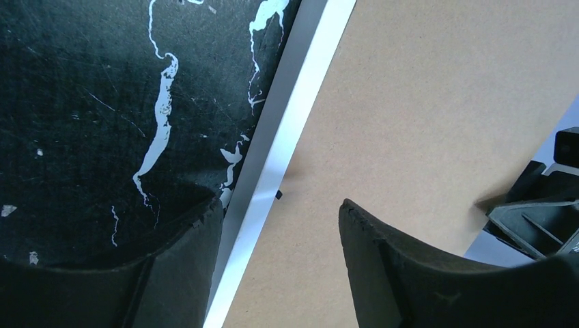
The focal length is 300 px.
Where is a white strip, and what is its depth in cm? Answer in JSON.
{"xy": [322, 17], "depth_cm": 11.4}
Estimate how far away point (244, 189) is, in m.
0.144
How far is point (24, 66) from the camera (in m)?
0.079
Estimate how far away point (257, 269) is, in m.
0.189
